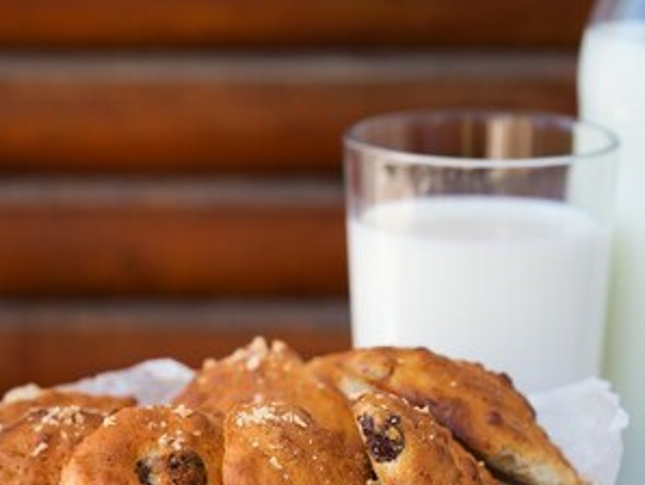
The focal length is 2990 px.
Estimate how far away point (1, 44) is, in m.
1.329
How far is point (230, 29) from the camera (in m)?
1.324
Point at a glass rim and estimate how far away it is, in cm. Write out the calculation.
Position in the image: (481, 161)
Edges: (343, 137), (617, 141)
Apparent size = √((617 - 343)² + (141 - 137)²) = 274 px
Physical size ≈ 9.7 cm
Distance = focal length · physical size / apparent size = 2990 · 9.7 / 274 = 105.9 cm
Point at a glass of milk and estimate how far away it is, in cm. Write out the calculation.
Position in the image: (483, 239)
Edges: (347, 135), (602, 332)
Apparent size = √((602 - 347)² + (332 - 135)²) = 322 px
Physical size ≈ 11.0 cm
Distance = focal length · physical size / apparent size = 2990 · 11.0 / 322 = 102.1 cm
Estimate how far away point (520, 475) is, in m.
0.872
